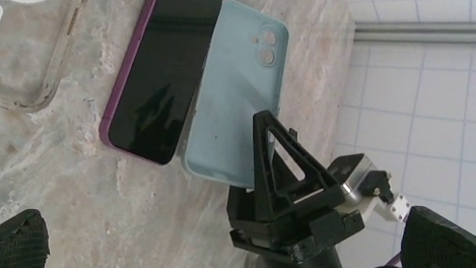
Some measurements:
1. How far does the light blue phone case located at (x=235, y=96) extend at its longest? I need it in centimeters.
That's around 15.0 centimeters.
